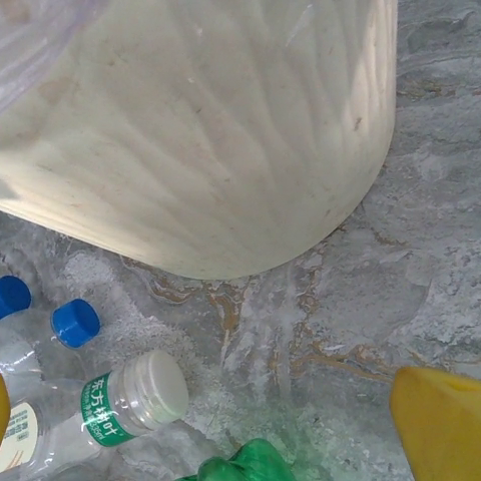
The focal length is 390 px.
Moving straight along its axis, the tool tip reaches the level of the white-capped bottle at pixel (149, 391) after 8cm.
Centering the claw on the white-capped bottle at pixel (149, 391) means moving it 2cm left and 9cm down.
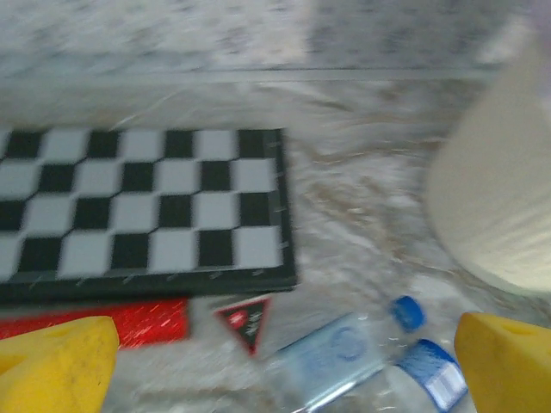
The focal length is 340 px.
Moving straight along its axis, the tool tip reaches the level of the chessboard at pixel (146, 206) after 23cm.
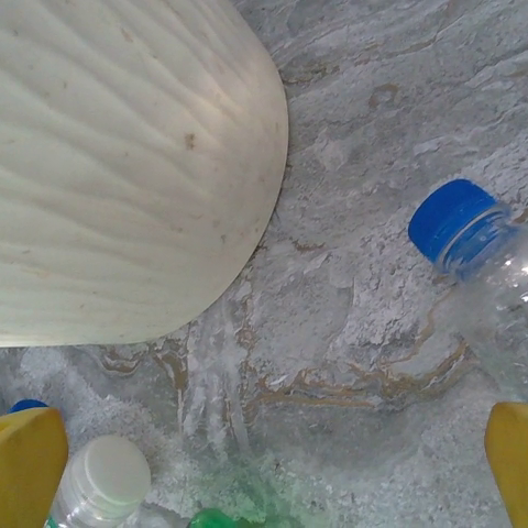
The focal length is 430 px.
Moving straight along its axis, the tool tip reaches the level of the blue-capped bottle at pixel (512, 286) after 7cm.
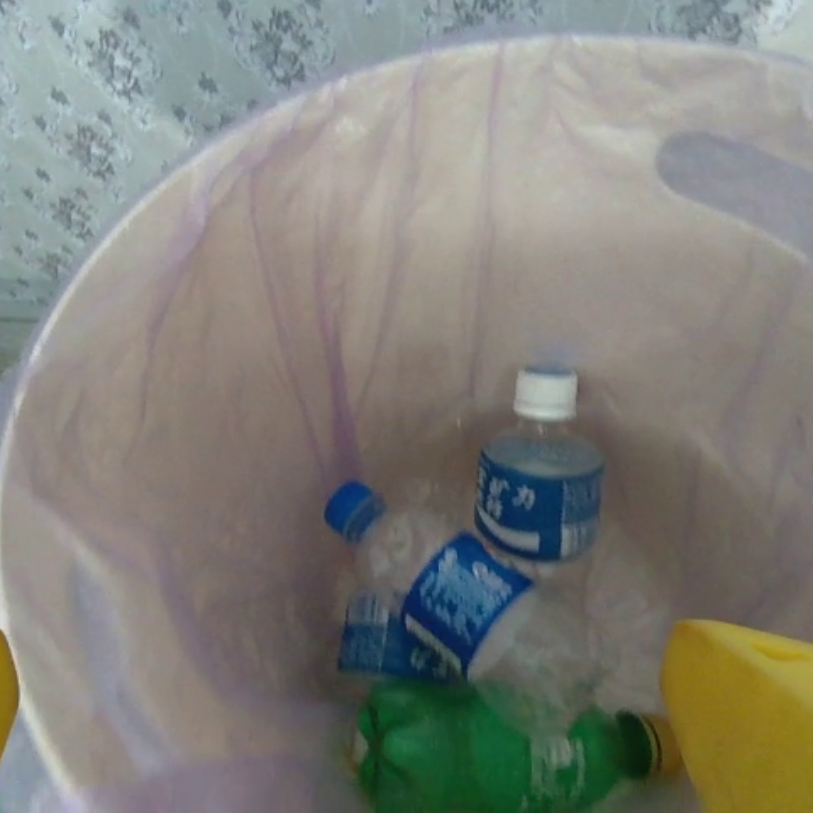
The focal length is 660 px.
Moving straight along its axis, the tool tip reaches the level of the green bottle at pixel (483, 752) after 13cm.
